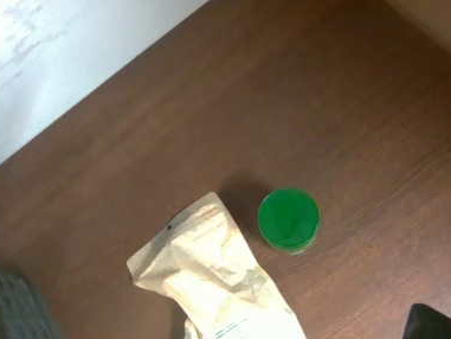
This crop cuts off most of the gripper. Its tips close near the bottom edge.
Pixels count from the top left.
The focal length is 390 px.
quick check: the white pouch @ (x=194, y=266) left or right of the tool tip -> Going by the photo, left.
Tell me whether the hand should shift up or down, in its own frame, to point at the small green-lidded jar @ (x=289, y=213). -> Shift down.
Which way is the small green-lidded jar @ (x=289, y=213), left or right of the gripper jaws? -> Right, as far as I can tell.
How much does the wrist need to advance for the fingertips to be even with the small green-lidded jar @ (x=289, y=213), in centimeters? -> That'd be 29.3 cm.
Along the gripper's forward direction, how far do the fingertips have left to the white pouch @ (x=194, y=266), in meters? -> Approx. 0.313 m.
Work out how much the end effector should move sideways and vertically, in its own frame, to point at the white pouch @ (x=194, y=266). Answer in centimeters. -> It's 1.9 cm left and 21.5 cm down in the gripper's frame.
